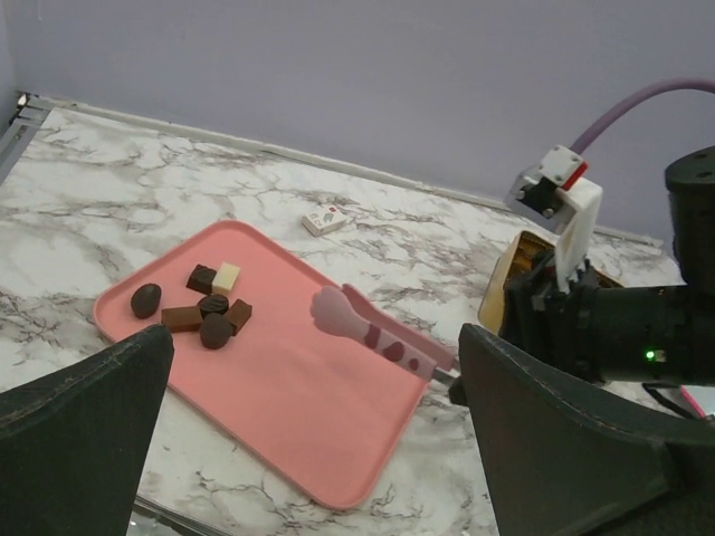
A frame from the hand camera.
In camera coordinates, pixel (152,408) has a depth of 13.0 cm.
Comparing pixel (664,247) with pixel (321,341), the object at greater depth is pixel (664,247).
The camera is separated from pixel (542,208) by 29.1 cm.
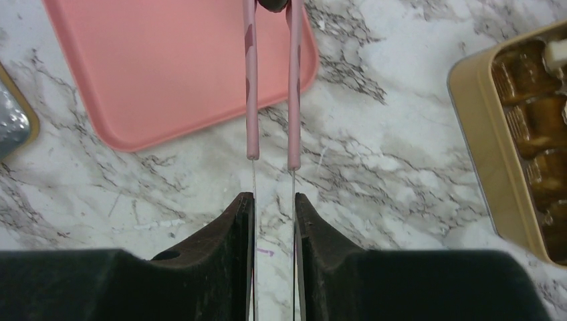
In camera coordinates, pixel (407,15) has a depth of 25.8 cm.
Comparing pixel (521,40) with pixel (296,166), the object at greater depth is pixel (521,40).
The camera is separated from pixel (398,160) by 27.4 cm.
